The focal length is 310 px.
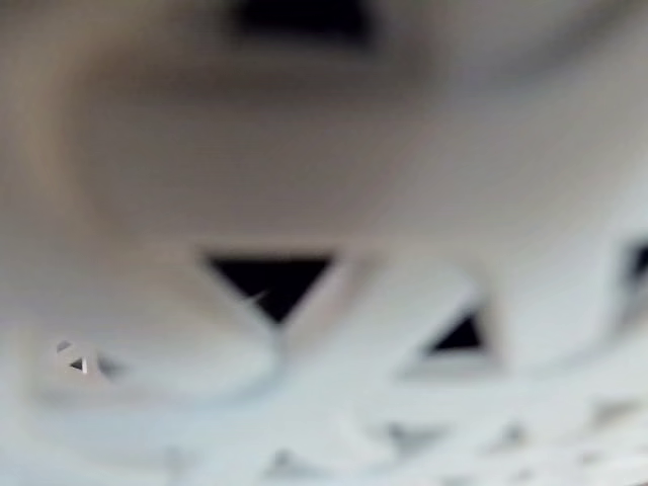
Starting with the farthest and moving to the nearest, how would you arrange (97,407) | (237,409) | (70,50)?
(97,407) → (237,409) → (70,50)

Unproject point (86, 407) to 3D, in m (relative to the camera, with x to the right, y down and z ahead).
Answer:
(-0.058, 0.039, 0.078)

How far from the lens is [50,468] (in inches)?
4.69

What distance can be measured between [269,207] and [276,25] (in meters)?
0.03

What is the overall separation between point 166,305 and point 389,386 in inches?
1.61

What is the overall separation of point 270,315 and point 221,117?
0.04m

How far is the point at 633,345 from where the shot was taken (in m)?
0.06

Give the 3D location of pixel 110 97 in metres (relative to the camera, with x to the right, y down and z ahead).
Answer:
(-0.025, -0.019, 0.038)

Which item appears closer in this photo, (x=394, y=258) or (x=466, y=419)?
(x=394, y=258)

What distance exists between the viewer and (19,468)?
0.12m

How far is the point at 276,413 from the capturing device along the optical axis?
58 mm

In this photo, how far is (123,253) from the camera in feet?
0.15

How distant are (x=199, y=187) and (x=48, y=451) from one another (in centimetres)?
13.8

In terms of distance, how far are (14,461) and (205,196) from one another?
15.3 centimetres

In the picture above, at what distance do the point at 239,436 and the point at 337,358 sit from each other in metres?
0.03

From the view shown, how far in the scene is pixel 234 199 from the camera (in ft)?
0.14

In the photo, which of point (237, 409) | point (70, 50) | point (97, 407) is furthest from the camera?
point (97, 407)

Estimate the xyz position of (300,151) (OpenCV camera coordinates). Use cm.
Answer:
(-0.2, -1.3, 4.0)

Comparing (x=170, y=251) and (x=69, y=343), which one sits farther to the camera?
(x=69, y=343)

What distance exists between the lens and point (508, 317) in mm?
51

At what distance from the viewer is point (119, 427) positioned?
3.78 inches

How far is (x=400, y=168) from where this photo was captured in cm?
4.3

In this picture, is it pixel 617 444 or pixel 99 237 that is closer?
pixel 99 237
